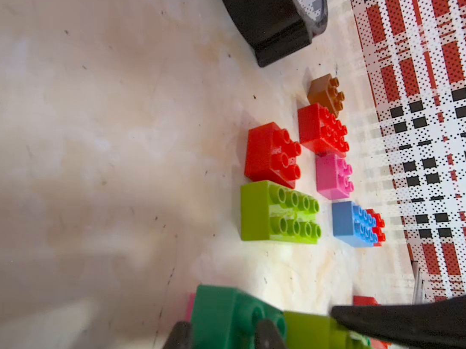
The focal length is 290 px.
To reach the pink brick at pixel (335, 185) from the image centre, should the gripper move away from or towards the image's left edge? away from
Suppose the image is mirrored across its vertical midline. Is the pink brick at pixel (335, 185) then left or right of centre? left
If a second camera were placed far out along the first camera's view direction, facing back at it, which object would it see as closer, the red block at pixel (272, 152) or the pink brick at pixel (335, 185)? the pink brick
